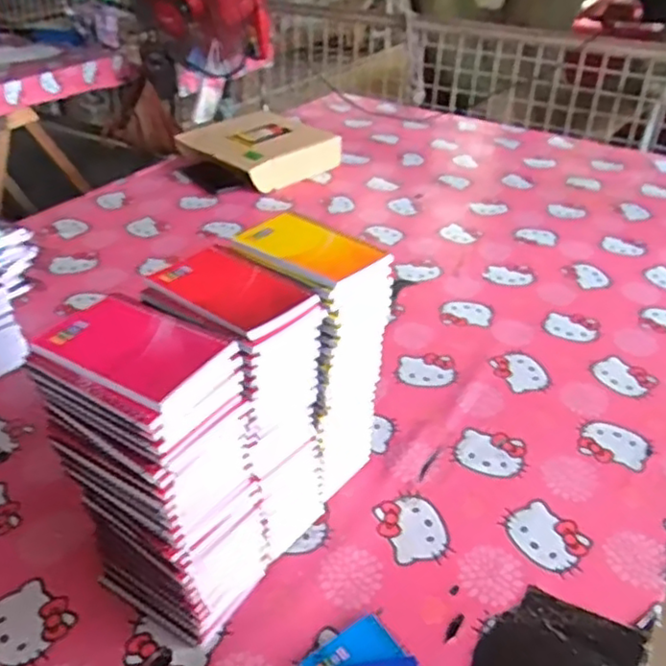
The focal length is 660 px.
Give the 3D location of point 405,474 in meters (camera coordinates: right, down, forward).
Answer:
(0.086, 0.167, 0.777)

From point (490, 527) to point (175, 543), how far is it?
362 mm

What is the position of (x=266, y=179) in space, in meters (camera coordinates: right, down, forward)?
(-0.145, -0.333, 1.434)

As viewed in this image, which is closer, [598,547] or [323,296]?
[323,296]

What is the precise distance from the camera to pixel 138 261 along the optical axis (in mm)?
1222

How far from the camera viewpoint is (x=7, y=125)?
2.435m

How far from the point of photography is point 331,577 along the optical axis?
2.170 feet

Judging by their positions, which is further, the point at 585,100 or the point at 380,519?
the point at 585,100

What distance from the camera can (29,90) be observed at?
7.823 feet

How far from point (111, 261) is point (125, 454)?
2.662ft

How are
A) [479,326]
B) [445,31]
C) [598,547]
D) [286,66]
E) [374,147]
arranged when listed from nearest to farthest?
[598,547] < [479,326] < [374,147] < [445,31] < [286,66]

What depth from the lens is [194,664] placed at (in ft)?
1.929

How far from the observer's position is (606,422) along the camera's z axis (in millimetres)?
861

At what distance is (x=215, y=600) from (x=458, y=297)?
69.8 cm

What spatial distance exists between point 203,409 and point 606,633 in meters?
0.440

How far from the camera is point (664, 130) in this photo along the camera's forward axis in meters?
1.725

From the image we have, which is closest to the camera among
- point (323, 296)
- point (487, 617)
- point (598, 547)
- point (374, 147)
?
point (323, 296)

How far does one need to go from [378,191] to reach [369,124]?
44.7 cm

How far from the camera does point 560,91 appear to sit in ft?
5.827

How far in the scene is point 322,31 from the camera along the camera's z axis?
2137 mm

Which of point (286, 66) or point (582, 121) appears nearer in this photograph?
point (582, 121)

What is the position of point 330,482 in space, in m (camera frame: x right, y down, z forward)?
(-0.003, 0.163, 0.719)

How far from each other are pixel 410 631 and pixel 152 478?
308 mm
